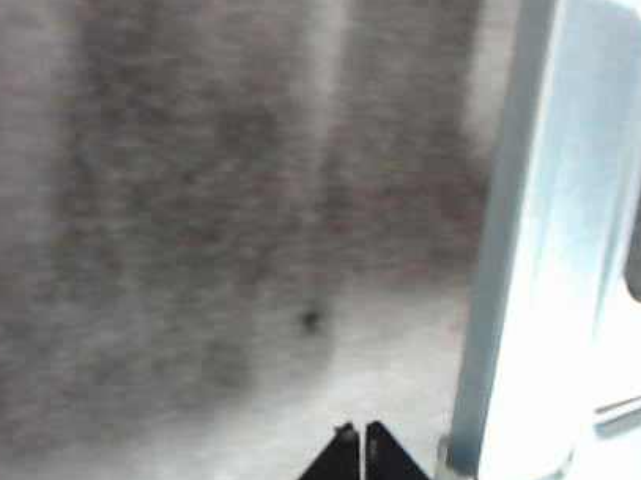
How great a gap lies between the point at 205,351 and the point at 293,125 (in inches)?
1.63

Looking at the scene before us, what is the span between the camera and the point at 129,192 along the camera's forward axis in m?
0.108

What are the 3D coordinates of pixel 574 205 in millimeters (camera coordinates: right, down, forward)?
(35, -5, 98)

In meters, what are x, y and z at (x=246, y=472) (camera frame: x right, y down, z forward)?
(-0.014, 0.045, 0.136)

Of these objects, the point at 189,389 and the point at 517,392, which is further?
the point at 189,389

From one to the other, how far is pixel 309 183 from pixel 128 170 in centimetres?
3.4

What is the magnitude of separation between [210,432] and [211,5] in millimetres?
71

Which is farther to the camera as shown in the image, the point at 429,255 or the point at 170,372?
the point at 429,255

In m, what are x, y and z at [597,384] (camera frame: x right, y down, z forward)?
(0.046, 0.024, 0.115)

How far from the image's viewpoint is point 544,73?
0.090 metres

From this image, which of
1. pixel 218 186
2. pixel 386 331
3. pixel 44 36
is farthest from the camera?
pixel 386 331

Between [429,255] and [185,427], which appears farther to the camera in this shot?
[429,255]

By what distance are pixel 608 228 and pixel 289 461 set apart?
0.077m

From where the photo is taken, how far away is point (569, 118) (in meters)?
0.094

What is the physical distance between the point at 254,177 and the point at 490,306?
0.046m

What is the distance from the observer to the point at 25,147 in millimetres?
98

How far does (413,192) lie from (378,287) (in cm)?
2.1

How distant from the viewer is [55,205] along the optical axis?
0.102 metres

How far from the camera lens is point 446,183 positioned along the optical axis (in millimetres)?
151

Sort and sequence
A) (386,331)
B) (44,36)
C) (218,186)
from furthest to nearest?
(386,331), (218,186), (44,36)

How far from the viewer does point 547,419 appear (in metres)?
0.105

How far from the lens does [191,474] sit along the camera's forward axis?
128 millimetres

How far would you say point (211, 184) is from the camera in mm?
116
